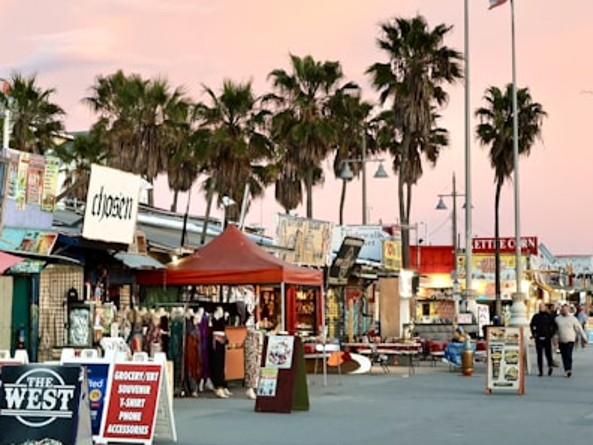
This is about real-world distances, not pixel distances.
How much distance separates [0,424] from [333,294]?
111 feet

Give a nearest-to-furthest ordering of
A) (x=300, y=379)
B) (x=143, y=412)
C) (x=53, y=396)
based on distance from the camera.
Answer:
(x=53, y=396)
(x=143, y=412)
(x=300, y=379)

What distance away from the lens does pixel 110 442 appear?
17506 mm

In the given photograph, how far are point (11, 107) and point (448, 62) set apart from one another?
66.7 ft

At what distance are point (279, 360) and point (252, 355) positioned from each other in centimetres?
409

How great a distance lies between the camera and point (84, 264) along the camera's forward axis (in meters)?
26.9

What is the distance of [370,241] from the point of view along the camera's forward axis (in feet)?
164

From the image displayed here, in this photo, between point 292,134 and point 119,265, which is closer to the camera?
point 119,265

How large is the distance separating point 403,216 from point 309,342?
33630mm

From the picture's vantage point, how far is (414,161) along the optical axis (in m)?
64.2

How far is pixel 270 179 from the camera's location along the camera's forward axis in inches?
2355

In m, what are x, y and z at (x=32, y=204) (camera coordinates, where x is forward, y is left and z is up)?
(23.74, 4.48, 0.30)

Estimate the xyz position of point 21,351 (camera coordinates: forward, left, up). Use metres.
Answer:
(21.66, 4.24, -1.99)

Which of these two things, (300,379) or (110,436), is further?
(300,379)

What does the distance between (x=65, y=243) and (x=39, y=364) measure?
1307cm

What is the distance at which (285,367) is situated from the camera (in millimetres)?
22990

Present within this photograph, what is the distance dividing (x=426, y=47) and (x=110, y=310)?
38.6 meters

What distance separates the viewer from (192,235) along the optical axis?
38.7m

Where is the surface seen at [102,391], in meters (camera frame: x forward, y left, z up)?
(17.85, 2.46, -2.14)

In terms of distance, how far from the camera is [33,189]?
78.1 ft

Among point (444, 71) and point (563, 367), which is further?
point (444, 71)

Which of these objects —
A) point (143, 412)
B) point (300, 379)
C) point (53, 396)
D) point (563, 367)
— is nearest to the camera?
point (53, 396)

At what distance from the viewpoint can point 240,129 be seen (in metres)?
56.4
